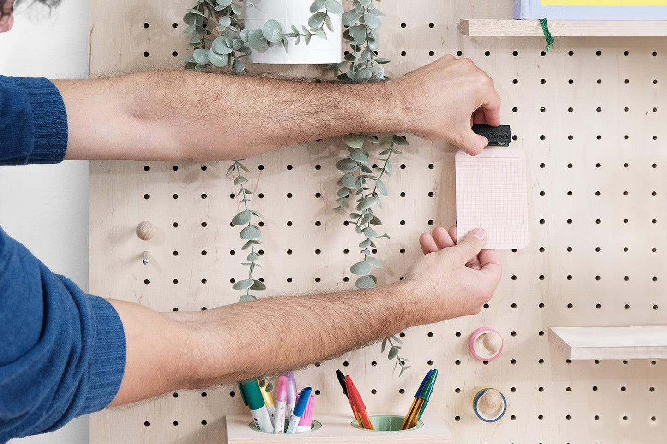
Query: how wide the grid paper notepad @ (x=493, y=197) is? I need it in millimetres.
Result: Maybe 76 mm.
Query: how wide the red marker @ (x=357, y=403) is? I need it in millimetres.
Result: Maybe 12 mm.
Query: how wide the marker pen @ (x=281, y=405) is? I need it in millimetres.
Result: Maybe 11 mm.
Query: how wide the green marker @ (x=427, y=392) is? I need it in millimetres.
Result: Maybe 10 mm.
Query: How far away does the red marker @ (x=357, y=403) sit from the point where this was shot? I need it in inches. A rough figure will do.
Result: That's 40 in.
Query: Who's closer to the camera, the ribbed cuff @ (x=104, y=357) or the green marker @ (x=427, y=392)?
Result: Pretty sure it's the ribbed cuff.
